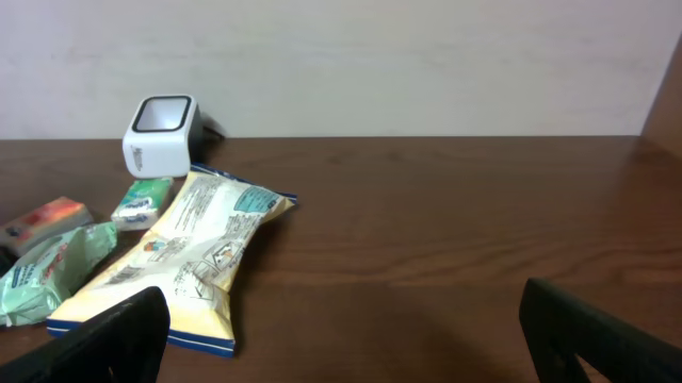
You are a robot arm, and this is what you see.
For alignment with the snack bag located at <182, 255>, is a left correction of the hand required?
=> Yep
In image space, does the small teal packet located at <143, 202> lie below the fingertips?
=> Nope
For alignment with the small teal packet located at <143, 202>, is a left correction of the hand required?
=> Yep
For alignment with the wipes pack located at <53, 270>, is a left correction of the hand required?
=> Yep
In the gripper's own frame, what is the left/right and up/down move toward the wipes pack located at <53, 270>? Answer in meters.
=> 0.235 meters to the left; 0.106 meters down
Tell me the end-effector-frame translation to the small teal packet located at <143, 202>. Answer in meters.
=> 0.219 meters to the left; 0.101 meters down; 0.269 meters forward
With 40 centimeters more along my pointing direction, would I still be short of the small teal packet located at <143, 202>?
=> Nope
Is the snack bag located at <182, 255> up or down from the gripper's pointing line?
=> Down
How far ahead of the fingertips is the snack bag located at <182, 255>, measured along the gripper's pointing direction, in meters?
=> 0.170 meters
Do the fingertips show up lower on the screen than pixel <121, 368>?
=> Nope
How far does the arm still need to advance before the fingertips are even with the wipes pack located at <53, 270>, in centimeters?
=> 15.5 centimeters
